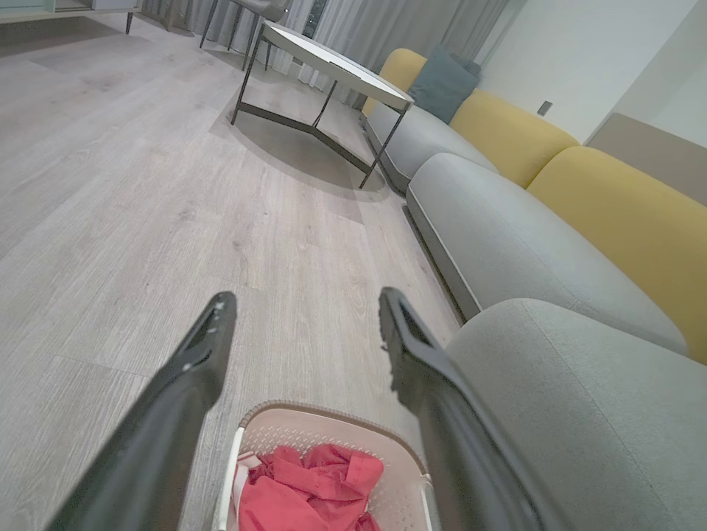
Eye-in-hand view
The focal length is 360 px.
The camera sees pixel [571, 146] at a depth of 2.02 m.
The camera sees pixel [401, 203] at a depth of 1.99 m.
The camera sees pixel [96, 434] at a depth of 0.49 m.
